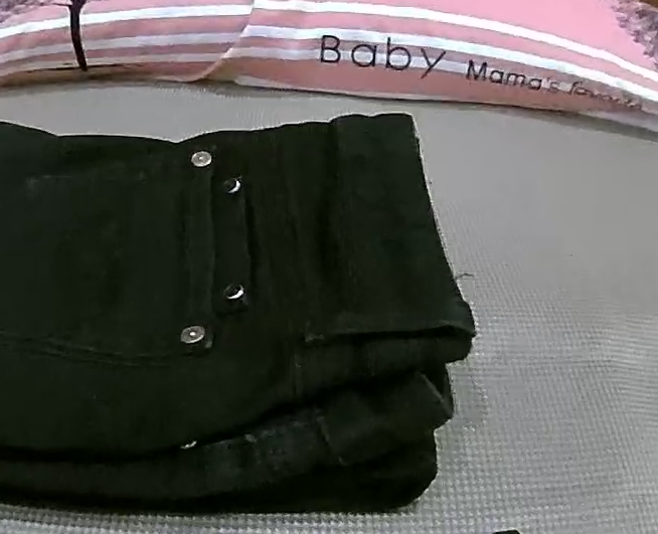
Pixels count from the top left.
**Quick one: the point at (328, 54) nearer the lens than the point at (450, 289)? (yes/no)**
no

**Would you say the long pink pillow at pixel (420, 28) or the point at (358, 160) is farther from the camera?**
long pink pillow at pixel (420, 28)

**Depth ordering question: the point at (187, 210) in front of the point at (404, 333) relative to the camera? (yes/no)**
no

**Can you tell if the point at (345, 207) is closer to the camera than the point at (580, 239)? (yes/no)**
yes

**So how far is the point at (358, 160) from the long pink pillow at pixel (420, 28) (cm)? Leave out the unit.**
22.9

**What's the as-the-crow-flies distance from the point at (345, 207) to the point at (580, 239) (cm)? Leave out the unit.**
17.3

